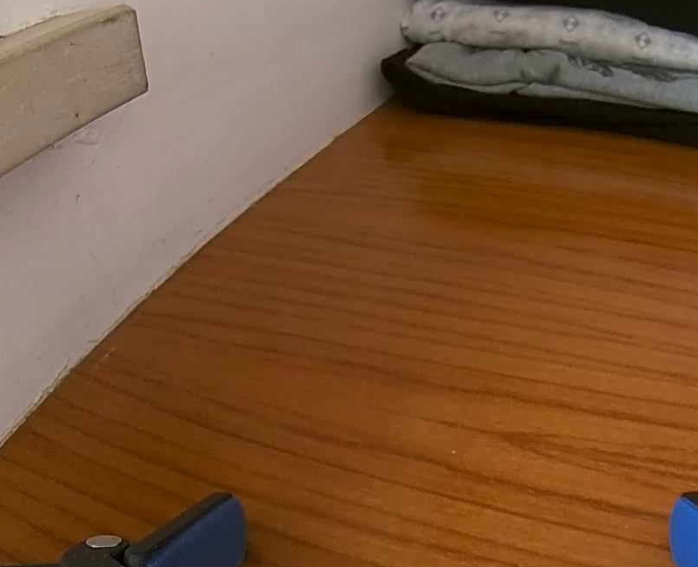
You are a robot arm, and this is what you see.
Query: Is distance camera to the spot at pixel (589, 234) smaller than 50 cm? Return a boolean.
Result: True
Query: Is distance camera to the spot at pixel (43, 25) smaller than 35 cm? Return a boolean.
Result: True
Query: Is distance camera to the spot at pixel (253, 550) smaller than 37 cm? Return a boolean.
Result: True
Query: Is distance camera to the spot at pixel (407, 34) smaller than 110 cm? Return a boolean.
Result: True
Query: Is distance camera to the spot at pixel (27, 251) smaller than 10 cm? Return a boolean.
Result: False
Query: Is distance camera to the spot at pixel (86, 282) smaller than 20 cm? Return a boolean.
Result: False
